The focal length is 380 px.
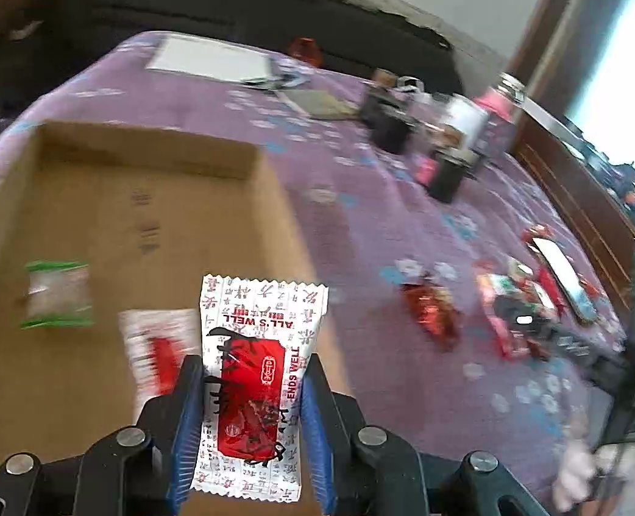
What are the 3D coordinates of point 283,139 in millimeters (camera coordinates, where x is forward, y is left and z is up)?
(428, 38, 139)

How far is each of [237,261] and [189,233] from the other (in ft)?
0.14

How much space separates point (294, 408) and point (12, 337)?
6.47 inches

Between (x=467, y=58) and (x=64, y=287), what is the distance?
2074 mm

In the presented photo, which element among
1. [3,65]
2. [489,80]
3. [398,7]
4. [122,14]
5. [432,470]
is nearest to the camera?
[432,470]

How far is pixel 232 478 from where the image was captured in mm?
111

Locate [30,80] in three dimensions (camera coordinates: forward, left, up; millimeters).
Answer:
(901, 947, 635)

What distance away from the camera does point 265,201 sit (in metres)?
0.30

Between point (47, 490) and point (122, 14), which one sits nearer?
point (47, 490)

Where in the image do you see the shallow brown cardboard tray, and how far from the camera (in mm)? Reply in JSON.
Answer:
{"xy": [147, 210], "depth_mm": 263}

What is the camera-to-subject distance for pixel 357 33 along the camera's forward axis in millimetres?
1385

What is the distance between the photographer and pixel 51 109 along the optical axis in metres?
0.30

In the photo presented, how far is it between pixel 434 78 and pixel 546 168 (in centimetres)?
65.4

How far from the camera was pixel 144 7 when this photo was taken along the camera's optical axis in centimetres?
112.1

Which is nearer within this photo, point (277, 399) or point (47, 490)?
point (47, 490)

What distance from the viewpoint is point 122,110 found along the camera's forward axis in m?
0.35

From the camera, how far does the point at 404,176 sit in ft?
1.56

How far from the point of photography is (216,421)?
0.11 m
